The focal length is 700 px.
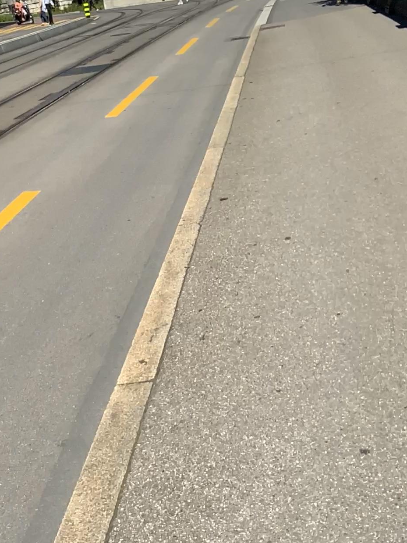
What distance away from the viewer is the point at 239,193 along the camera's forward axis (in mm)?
4518

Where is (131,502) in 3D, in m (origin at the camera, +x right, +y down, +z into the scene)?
(-0.21, 0.66, 2.01)

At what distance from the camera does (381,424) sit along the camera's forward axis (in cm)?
218

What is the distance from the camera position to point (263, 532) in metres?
1.83

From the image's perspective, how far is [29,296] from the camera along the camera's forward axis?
3.71 metres

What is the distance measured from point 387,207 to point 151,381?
1.93 meters

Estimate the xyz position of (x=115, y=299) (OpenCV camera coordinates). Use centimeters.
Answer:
(-45, 14, 354)

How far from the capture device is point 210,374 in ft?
8.48

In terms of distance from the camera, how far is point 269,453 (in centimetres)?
212

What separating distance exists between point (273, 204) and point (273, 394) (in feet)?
6.58

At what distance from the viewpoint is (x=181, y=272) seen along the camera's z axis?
351 centimetres

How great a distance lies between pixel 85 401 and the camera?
271cm

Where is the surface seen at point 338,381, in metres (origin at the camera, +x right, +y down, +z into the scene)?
(0.46, 0.38, 2.42)

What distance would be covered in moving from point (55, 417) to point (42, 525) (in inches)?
22.5

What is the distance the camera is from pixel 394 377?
2.39 m
